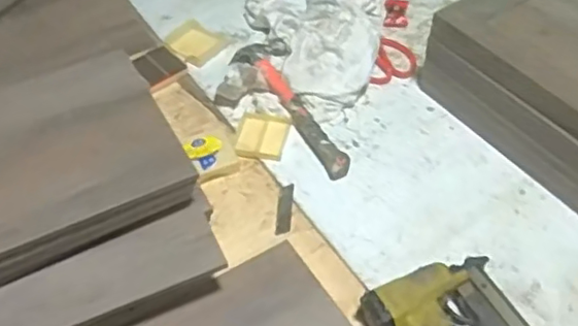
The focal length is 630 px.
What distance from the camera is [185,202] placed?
26.67 inches

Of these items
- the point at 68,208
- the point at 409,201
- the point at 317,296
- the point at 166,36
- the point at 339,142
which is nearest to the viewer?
the point at 68,208

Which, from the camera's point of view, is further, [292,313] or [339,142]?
[339,142]

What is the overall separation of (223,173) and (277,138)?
3.71 inches

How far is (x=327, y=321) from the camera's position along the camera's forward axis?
2.152 feet

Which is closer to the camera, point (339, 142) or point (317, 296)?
point (317, 296)

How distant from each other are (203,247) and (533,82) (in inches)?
18.22

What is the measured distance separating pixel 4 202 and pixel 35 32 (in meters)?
0.439

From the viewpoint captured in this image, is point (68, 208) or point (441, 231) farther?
point (441, 231)

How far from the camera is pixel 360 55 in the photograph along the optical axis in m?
0.886

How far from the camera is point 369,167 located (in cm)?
79.2

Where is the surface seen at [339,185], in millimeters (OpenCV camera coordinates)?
(62, 27, 779)

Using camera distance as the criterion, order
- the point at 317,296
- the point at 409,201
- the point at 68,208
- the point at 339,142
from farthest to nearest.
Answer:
the point at 339,142 > the point at 409,201 > the point at 317,296 > the point at 68,208

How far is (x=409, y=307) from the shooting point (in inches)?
24.40

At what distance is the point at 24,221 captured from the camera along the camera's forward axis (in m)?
0.599

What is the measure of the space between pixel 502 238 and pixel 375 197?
15.1 centimetres

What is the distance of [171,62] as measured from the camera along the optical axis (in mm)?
938

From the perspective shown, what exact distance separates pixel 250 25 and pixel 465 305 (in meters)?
0.570

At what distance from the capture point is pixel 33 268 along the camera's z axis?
0.610 metres

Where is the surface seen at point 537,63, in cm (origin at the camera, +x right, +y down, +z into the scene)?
(31.3, -12.5, 79.5)

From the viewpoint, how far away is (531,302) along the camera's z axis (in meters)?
0.666

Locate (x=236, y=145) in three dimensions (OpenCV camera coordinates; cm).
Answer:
(-6.9, -2.2, 82.7)

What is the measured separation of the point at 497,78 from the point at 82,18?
0.639 meters
